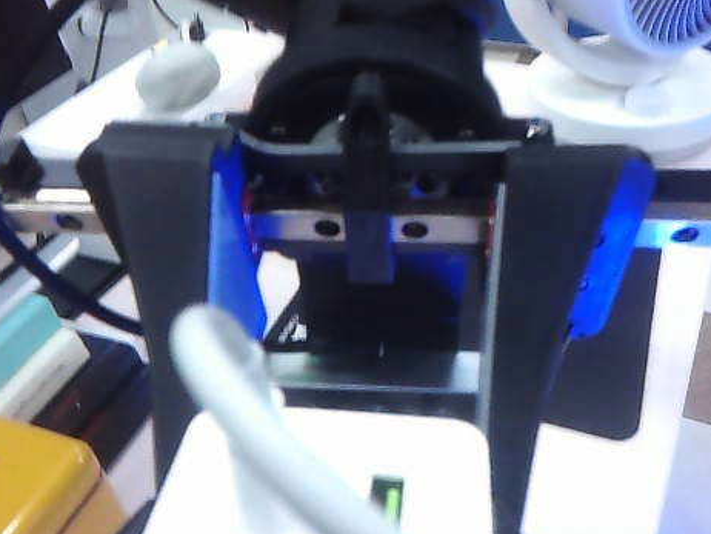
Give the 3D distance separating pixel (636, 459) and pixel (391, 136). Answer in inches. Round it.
14 inches
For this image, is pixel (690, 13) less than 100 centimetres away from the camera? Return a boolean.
True
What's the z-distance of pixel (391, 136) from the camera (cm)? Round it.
16 centimetres
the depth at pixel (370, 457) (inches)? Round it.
4 inches
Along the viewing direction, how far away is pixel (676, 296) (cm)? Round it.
52 centimetres
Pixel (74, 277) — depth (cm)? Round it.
61 centimetres
